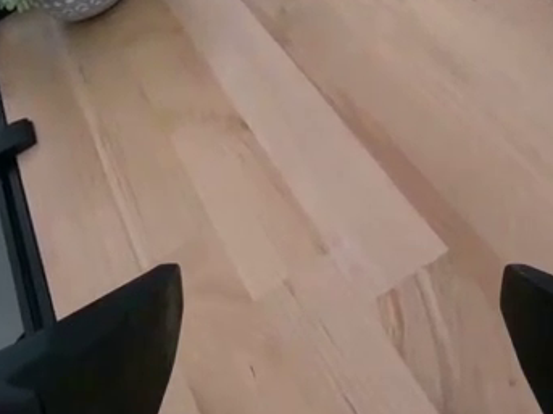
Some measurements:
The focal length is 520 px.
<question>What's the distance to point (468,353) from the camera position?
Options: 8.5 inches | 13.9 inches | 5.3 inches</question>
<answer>8.5 inches</answer>
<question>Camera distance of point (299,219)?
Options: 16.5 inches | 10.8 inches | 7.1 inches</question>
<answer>10.8 inches</answer>
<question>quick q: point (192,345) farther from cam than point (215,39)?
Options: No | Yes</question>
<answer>No</answer>
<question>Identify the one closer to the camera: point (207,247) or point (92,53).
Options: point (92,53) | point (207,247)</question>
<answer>point (207,247)</answer>
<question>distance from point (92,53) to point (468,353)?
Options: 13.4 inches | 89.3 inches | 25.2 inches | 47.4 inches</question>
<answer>13.4 inches</answer>
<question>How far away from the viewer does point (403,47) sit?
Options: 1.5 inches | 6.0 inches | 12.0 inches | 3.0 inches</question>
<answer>12.0 inches</answer>
